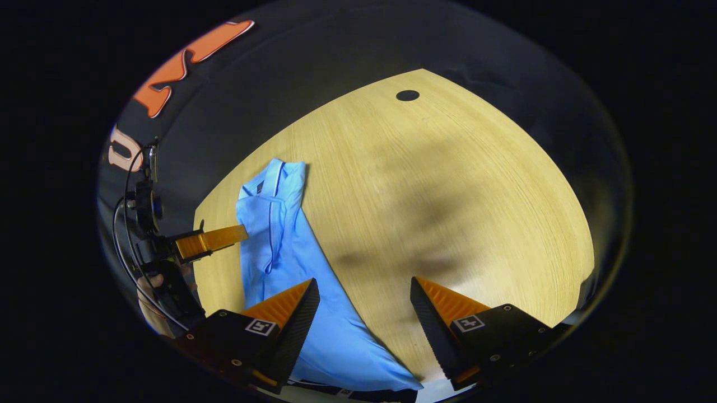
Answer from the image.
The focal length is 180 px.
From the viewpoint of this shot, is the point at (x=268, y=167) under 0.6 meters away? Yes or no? yes
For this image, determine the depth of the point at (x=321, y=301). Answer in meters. 0.225 meters
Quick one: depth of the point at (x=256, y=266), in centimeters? 28.8 centimeters
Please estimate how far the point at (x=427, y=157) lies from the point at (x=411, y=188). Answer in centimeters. 6.5 centimeters
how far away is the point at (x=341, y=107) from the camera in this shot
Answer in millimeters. 400 millimeters
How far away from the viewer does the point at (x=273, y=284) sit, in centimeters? 26.9 centimeters
